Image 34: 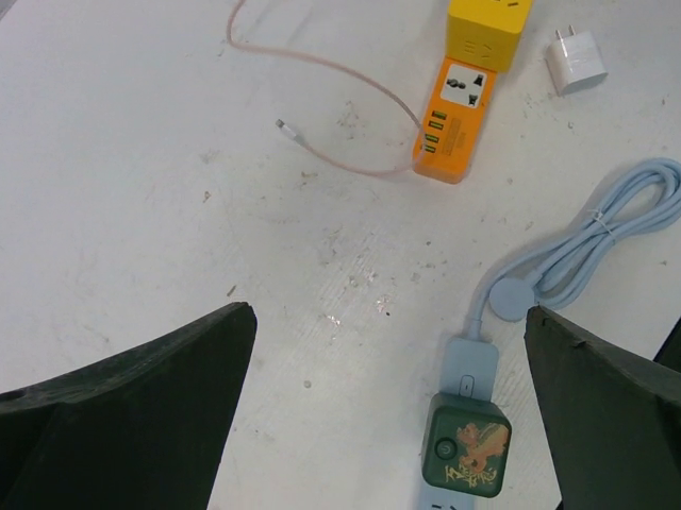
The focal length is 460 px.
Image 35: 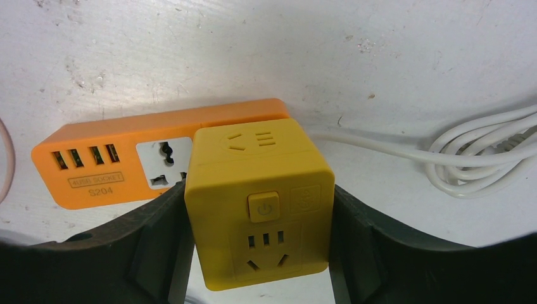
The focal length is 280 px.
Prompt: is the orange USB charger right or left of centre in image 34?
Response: Right.

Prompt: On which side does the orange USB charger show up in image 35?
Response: Left.

